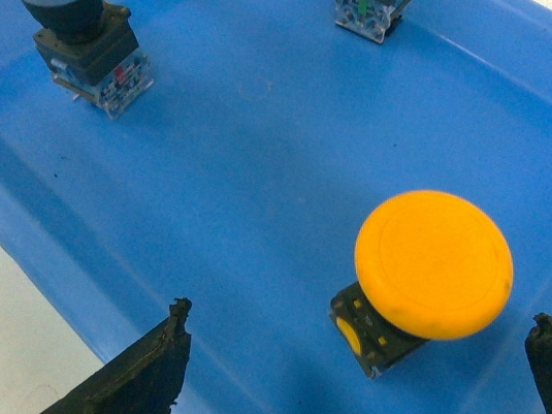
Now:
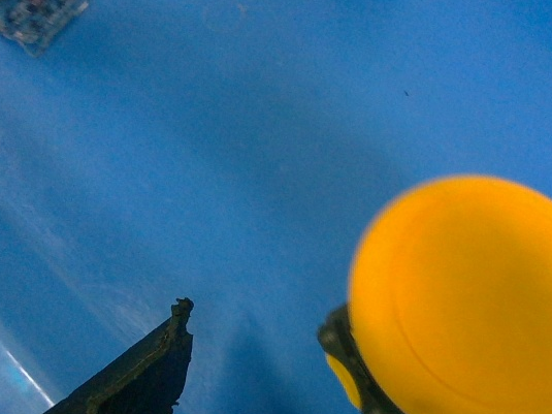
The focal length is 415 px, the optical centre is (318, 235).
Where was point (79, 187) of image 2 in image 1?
[146, 212]
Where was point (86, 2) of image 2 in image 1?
[152, 80]
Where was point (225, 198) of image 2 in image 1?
[256, 221]
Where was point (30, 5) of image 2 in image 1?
[117, 84]
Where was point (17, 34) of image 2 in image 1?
[105, 104]
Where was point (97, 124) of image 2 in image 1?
[159, 167]
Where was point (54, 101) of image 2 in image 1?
[127, 150]
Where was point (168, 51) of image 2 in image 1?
[213, 114]
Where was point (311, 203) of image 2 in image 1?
[322, 225]
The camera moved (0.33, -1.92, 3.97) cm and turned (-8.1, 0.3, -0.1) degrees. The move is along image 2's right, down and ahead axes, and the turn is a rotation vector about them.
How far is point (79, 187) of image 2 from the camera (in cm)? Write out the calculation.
Same point in image 1: (146, 212)
Lens distortion: small
Corrected for the turn = (146, 212) rotated by (8.1, -0.3, 0.1) degrees = (140, 152)
Disparity in x = 140 - 79 = 61 px
Pixels from centre = 140 - 318 = -178 px
Depth = (focal length · move right - pixels from centre · move ahead) / disparity = (415 · 0.33 - (-178) · 3.97) / 61 = (136.95 - (-706.66)) / 61 = 843.61 / 61 = 13.8 cm
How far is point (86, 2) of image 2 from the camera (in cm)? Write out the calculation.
Same point in image 1: (152, 80)
Lens distortion: small
Corrected for the turn = (152, 80) rotated by (8.1, -0.3, 0.1) degrees = (139, 8)
Disparity in x = 139 - 86 = 53 px
Pixels from centre = 139 - 318 = -179 px
Depth = (focal length · move right - pixels from centre · move ahead) / disparity = (415 · 0.33 - (-179) · 3.97) / 53 = (136.95 - (-710.63)) / 53 = 847.58 / 53 = 16.0 cm
